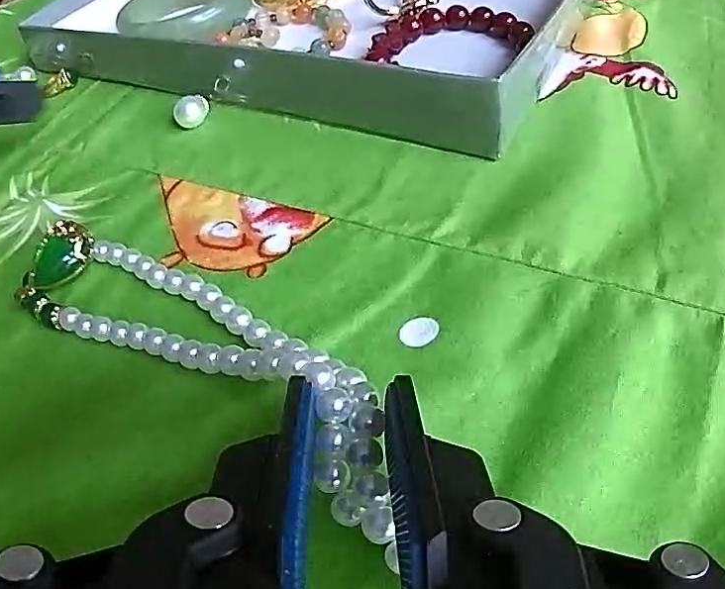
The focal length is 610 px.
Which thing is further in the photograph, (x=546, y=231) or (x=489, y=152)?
(x=489, y=152)

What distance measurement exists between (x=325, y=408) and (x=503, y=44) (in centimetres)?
18.9

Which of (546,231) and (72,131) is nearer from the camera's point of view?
(546,231)

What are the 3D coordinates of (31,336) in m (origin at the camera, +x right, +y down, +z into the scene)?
(-0.109, 0.015, 0.180)

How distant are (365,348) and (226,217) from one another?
0.246 ft

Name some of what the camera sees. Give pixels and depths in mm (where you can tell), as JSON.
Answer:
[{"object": "green pendant", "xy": [57, 263], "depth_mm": 198}, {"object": "dark red bracelet", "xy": [454, 20]}, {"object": "pearl necklace", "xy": [191, 323]}, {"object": "green sheet", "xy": [637, 288], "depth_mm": 156}, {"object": "grey jewelry tray", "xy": [340, 95], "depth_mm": 213}]

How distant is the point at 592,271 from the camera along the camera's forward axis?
6.41 inches

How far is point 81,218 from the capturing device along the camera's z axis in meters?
0.21

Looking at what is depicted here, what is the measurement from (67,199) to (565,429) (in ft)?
0.66

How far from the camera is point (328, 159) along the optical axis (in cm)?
21.4

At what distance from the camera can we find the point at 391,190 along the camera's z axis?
0.20 meters

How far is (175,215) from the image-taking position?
20.8 cm

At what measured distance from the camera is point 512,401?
0.471ft

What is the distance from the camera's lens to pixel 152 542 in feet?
0.23

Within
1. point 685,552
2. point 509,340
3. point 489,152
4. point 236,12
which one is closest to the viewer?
point 685,552

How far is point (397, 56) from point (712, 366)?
0.18 metres

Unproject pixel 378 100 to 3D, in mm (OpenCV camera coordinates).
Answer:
(6, -67, 205)

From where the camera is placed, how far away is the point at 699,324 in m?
0.15
